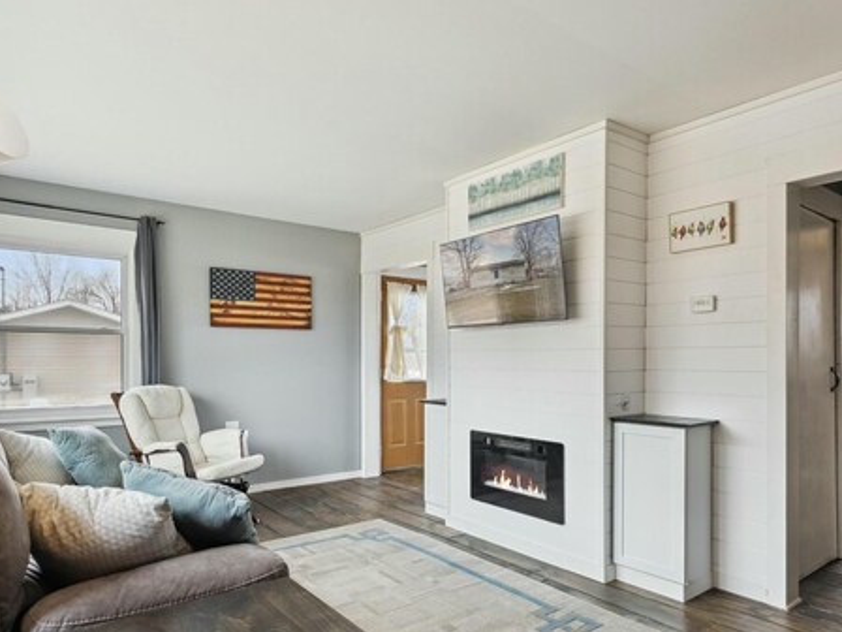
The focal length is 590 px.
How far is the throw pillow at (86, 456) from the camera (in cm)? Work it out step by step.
Edge pixels: (57, 454), (124, 454)
Actual size ≈ 27.3 cm
Size in pixels = 124 - 57 = 67 px
Distance = focal length × actual size / size in pixels = 590 × 27.3 / 67 = 240.4 cm
